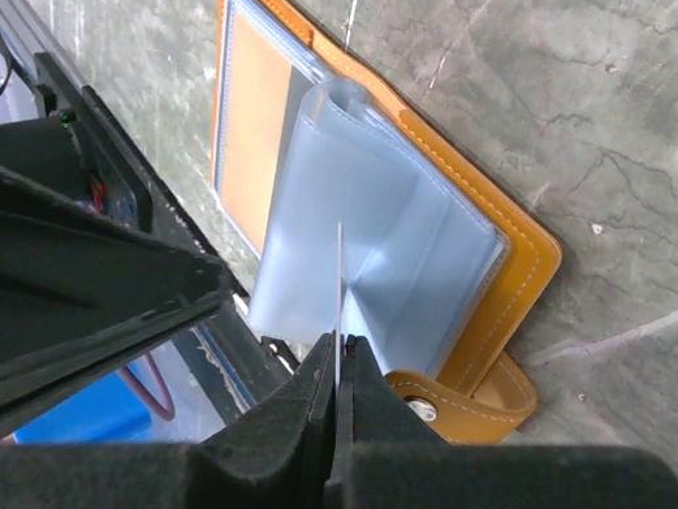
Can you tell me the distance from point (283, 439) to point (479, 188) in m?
0.083

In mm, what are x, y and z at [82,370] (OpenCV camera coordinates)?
(-63, 29, 140)

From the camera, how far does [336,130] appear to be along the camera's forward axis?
15.4 centimetres

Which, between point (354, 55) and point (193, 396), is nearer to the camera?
point (354, 55)

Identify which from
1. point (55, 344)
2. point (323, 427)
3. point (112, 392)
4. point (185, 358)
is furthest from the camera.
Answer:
point (112, 392)

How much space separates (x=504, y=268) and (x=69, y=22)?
0.377m

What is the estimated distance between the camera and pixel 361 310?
0.582ft

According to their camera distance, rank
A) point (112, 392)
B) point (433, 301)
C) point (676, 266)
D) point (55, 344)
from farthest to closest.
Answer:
point (112, 392) → point (433, 301) → point (55, 344) → point (676, 266)

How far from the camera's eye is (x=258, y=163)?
0.223 meters

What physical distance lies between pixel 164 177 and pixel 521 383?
0.830 feet

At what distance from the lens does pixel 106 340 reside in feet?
0.450

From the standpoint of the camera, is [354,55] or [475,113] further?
[354,55]

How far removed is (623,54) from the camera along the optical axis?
0.105 m

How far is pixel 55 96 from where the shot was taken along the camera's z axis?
1.444 ft

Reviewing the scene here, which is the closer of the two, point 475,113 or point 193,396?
point 475,113

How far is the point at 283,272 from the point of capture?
195mm

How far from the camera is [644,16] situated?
100 millimetres

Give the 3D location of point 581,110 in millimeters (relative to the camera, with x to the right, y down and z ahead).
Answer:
(50, -30, 116)

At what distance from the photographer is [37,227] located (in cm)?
14.6

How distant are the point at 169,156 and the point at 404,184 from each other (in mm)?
198

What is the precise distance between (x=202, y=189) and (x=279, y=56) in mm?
120

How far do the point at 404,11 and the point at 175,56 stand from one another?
0.158 m

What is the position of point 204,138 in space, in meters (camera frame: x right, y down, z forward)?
(-0.063, -0.054, 0.271)
